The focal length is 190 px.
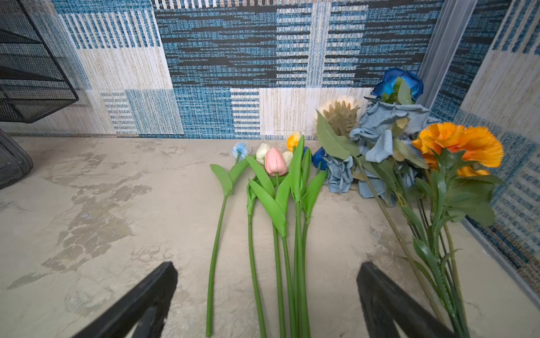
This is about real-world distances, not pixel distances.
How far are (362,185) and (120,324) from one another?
30.5 centimetres

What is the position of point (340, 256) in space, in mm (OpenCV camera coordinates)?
(86, 99, 225)

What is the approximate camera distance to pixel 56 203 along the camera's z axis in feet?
1.002

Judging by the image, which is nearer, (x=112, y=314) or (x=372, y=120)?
(x=112, y=314)

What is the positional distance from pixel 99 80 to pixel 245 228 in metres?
0.518

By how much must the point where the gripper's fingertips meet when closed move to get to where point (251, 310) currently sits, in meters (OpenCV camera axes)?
(-0.014, 0.079, 0.090)

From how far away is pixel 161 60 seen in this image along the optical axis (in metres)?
0.436

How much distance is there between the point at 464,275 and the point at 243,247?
0.244 meters

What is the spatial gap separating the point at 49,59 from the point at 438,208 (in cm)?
77.3

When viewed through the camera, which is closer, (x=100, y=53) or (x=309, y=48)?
(x=309, y=48)

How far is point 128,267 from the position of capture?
219mm

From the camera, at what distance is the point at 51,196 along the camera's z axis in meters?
0.319

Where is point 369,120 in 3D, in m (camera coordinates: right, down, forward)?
(0.140, -0.059, 0.260)

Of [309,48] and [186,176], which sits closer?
[186,176]

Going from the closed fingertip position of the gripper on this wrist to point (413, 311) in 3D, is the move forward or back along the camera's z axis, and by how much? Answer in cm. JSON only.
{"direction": "back", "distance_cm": 3.0}

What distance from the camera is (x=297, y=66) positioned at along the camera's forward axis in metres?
0.418

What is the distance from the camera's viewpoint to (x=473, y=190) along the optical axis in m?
0.194

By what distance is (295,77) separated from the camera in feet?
1.411

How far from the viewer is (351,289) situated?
0.644 ft

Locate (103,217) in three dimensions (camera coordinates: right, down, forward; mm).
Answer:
(-241, 70, 280)

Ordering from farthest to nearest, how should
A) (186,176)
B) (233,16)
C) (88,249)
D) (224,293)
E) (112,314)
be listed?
1. (233,16)
2. (186,176)
3. (88,249)
4. (224,293)
5. (112,314)

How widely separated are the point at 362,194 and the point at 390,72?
0.731 ft

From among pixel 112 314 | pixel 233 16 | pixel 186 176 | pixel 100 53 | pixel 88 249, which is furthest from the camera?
pixel 100 53

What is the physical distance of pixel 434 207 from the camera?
204 mm

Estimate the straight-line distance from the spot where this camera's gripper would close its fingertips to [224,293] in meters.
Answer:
0.131

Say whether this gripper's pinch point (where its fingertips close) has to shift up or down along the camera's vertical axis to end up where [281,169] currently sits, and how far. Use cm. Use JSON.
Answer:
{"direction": "up", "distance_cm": 4.6}

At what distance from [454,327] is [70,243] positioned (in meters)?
0.417
